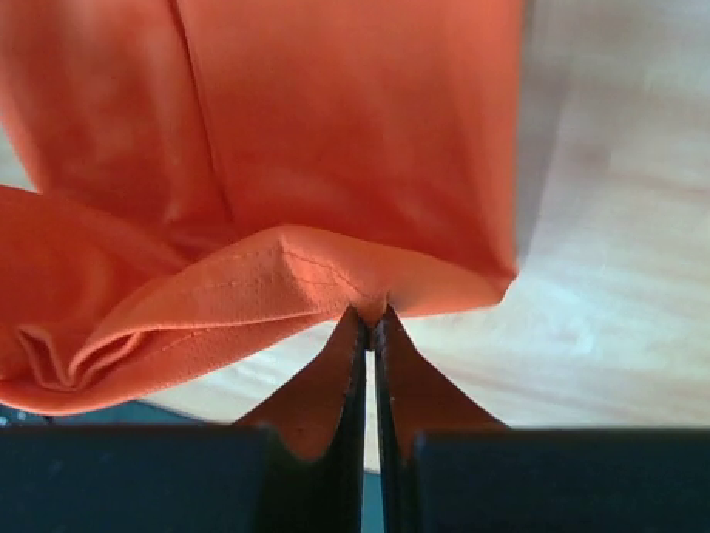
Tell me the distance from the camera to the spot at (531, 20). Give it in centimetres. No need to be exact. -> 17 centimetres.
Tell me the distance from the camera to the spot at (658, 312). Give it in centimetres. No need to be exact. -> 23 centimetres.
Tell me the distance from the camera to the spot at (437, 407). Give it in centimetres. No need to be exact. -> 8 centimetres.
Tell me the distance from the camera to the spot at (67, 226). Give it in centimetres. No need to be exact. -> 23 centimetres.
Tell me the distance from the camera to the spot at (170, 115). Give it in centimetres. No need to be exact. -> 22 centimetres.
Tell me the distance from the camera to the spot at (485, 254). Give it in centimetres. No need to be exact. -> 22 centimetres.
